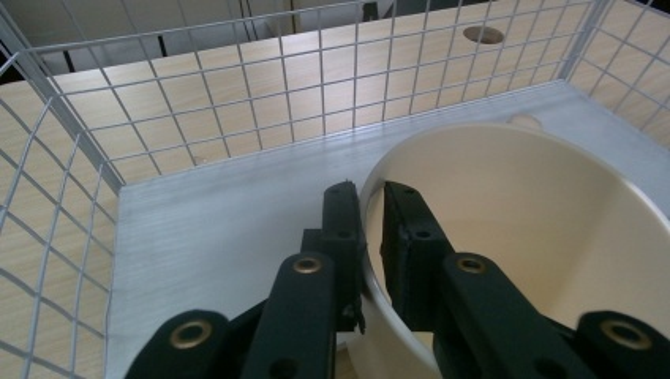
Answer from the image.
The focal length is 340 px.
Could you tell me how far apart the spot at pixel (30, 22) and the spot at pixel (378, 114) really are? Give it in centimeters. 183.2 centimeters
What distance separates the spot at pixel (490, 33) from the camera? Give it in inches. 16.7 inches
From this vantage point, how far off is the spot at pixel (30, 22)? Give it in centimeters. 142.4 centimeters
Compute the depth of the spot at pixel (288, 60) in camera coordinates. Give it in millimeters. 380 millimeters
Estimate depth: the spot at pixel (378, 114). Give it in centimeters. 30.8 centimeters
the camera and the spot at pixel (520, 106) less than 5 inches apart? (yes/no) no
